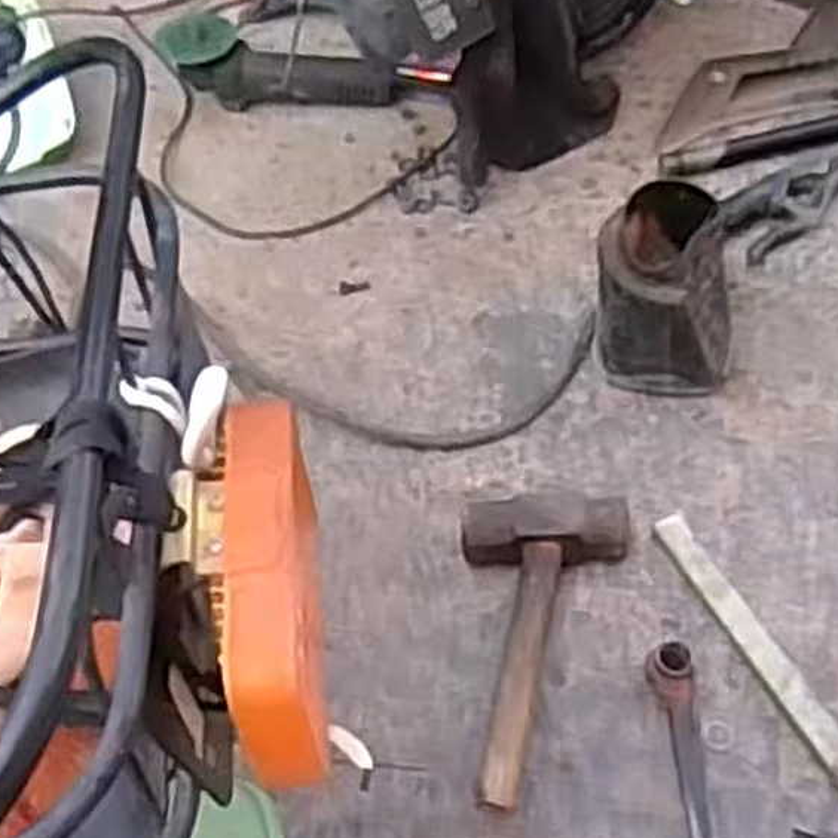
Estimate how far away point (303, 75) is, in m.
1.44
